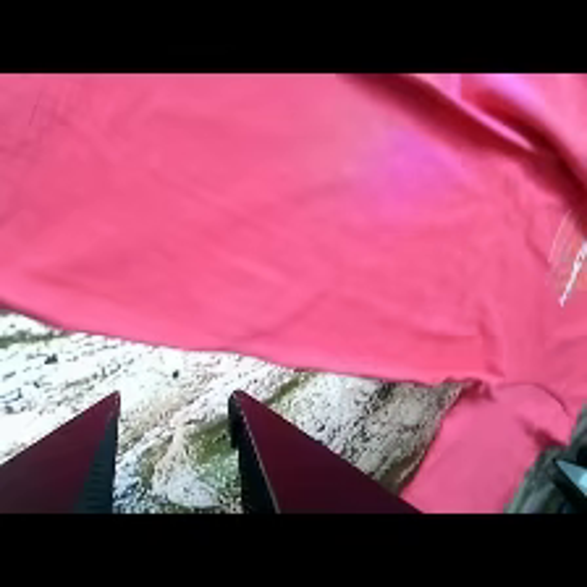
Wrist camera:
Input: Quick one: depth of the surface at 446,124 in m?
Output: 0.338 m
Input: How far back from the lens is the surface at 32,449 in m?
Output: 0.121 m
Input: From the camera's point of view, is the surface at 404,459 more than 1 m away?
Output: no
Input: Compare the depth of the surface at 189,245 and the surface at 40,158; which is closer to the camera?
Output: the surface at 40,158
